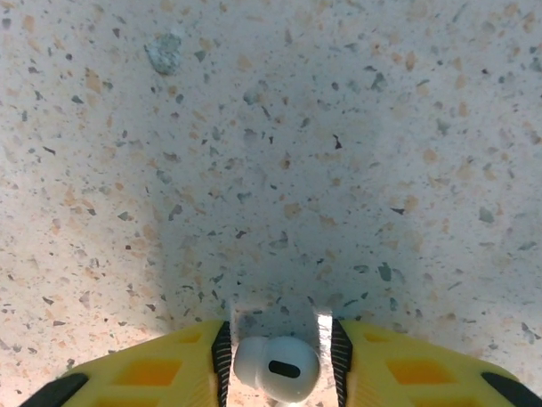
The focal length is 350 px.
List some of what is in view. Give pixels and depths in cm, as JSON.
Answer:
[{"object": "white earbud", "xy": [276, 366], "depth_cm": 8.3}]

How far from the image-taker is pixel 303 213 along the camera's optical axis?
0.084 metres

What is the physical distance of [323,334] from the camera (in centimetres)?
9.3

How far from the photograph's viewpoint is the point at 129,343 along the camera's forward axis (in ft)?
0.331

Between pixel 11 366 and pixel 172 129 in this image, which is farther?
pixel 11 366

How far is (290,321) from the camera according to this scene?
93 mm

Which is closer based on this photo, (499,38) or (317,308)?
(499,38)

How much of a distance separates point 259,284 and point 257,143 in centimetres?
3.6

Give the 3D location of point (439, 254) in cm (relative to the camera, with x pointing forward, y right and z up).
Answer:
(8.3, 4.1, -1.2)

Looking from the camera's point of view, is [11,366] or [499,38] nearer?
[499,38]

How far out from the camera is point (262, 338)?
91 mm

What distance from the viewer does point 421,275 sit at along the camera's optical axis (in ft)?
0.280

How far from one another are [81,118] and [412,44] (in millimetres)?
77

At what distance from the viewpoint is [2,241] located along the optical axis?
0.096 meters

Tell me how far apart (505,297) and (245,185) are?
0.229 ft

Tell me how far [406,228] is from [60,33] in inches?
3.59

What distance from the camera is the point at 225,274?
0.091 meters

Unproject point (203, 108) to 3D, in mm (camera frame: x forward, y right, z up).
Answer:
(80, -15, 22)
